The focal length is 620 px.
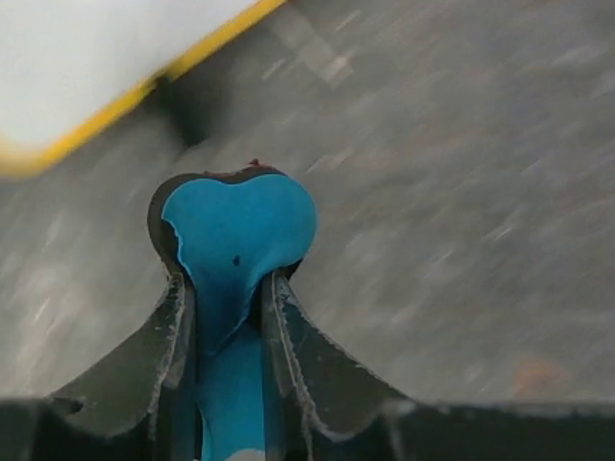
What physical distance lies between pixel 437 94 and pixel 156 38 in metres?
0.111

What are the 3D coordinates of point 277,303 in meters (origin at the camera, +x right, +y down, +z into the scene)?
(-0.006, 0.014, 0.122)

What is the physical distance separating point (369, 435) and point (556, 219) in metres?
0.229

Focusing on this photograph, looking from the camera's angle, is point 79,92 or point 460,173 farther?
point 460,173

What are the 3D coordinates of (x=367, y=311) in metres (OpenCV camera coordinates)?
(0.022, 0.031, 0.242)

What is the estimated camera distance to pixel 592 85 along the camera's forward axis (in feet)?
0.839

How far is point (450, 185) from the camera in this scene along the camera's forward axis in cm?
24.8

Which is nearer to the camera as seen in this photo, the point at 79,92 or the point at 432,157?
the point at 79,92

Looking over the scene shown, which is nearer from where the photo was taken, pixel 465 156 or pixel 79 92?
pixel 79 92

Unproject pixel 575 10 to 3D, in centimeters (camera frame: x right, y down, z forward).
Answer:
(10.6, -8.8, 25.8)

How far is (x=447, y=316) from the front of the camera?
244mm

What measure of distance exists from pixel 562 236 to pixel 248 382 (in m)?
0.160

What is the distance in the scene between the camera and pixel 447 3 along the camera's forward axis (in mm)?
254

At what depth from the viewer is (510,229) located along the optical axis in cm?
24.9

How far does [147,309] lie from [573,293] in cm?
16.3

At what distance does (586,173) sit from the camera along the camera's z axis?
0.253 metres

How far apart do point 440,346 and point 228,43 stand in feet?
0.471

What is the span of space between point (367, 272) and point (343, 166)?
0.042m

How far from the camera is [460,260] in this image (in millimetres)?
246

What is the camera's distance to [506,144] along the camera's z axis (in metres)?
0.251

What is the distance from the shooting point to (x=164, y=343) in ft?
0.323
